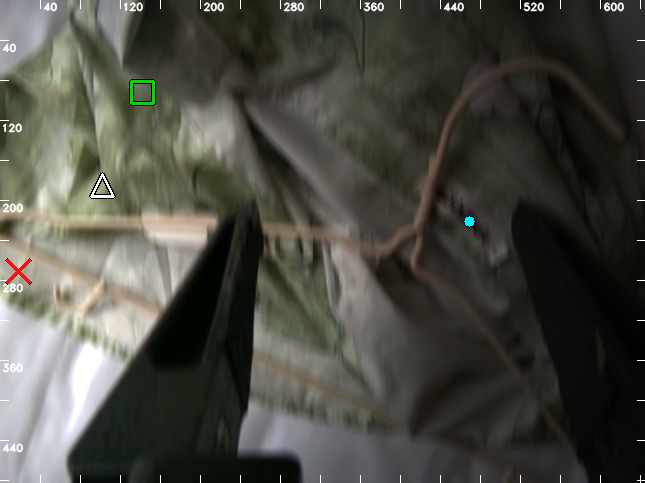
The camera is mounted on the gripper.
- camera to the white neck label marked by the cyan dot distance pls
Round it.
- 23 cm.
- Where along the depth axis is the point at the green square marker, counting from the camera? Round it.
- 23 cm.
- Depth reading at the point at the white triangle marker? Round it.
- 28 cm.
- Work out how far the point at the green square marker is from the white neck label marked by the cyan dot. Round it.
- 16 cm.
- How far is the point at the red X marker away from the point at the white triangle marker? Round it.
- 7 cm.
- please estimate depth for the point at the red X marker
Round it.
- 30 cm.
